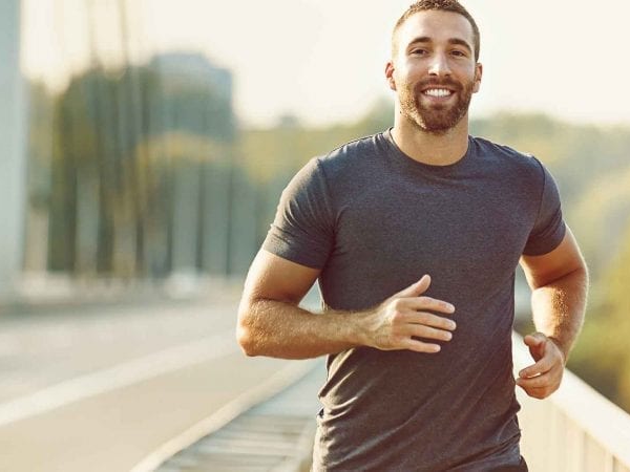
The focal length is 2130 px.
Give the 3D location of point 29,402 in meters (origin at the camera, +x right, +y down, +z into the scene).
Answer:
(-3.06, 1.78, 22.83)

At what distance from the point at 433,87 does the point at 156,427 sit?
583 inches

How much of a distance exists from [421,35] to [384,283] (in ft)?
1.96

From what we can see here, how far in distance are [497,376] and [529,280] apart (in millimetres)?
941

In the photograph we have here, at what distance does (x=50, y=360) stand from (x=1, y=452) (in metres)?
14.9

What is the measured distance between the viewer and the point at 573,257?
18.7 feet

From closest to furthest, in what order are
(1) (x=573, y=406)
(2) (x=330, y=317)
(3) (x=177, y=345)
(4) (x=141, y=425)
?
(2) (x=330, y=317), (1) (x=573, y=406), (4) (x=141, y=425), (3) (x=177, y=345)

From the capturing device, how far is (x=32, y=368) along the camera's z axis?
29.0 meters

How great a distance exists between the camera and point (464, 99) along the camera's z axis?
16.3 feet

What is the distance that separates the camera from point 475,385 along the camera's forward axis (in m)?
4.91

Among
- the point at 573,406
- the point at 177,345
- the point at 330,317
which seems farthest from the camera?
the point at 177,345

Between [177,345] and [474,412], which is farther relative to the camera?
[177,345]

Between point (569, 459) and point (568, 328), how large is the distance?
257 centimetres

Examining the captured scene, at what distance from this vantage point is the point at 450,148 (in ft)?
16.4

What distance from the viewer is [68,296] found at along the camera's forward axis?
206 feet

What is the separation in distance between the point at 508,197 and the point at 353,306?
0.50 meters

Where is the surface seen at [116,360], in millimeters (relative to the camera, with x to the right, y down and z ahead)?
(-3060, 1913, 32733)

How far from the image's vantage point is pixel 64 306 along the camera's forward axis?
56.5 metres

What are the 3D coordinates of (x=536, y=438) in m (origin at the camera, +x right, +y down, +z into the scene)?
(1.00, 0.92, 9.65)

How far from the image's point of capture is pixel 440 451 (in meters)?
4.87

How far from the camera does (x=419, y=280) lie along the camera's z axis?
187 inches

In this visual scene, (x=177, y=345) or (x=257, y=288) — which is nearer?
(x=257, y=288)

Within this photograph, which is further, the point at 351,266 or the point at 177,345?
the point at 177,345
